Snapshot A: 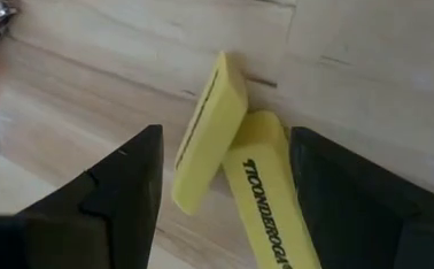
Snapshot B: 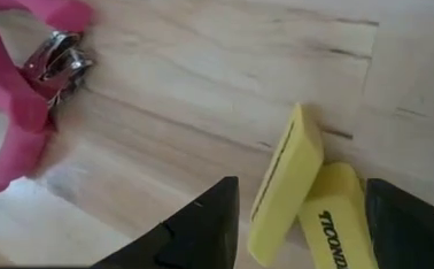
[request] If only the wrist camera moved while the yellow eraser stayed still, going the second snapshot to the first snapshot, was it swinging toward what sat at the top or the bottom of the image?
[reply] the bottom
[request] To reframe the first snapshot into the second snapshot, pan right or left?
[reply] left
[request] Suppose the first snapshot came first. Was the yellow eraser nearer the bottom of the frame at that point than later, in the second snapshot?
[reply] no
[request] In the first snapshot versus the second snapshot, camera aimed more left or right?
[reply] right
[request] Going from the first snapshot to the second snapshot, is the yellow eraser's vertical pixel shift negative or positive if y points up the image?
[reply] negative
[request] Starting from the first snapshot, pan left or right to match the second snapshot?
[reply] left
